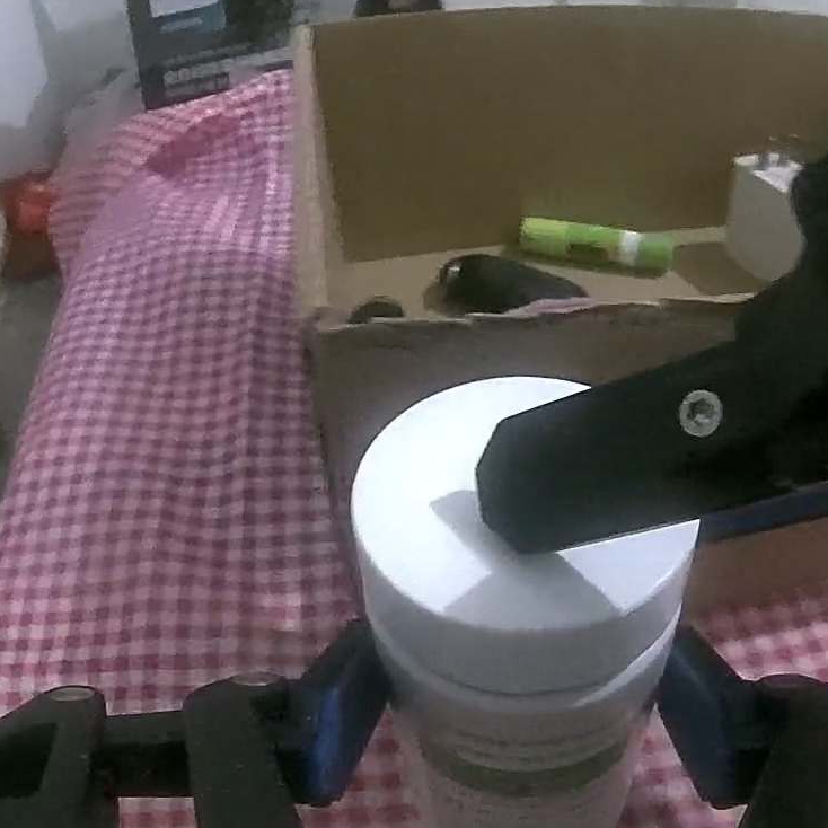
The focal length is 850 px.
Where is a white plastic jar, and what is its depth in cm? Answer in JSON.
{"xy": [521, 666], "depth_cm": 10.4}
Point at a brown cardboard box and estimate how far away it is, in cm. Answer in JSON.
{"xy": [447, 125], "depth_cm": 33.0}
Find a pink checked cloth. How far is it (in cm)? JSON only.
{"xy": [165, 548], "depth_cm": 24.8}
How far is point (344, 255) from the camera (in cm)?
35.7
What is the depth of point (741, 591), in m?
0.23
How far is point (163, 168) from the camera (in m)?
0.43
